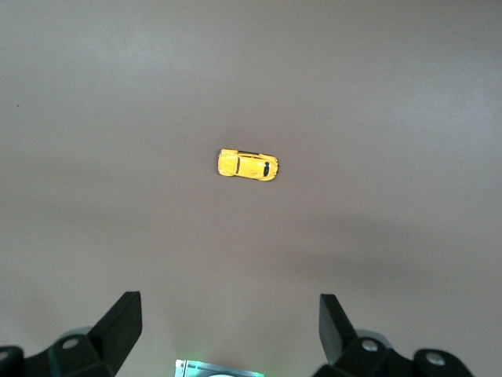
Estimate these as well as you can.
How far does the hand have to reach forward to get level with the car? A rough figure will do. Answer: 15 inches
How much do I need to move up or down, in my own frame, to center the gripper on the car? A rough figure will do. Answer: up by 2 inches
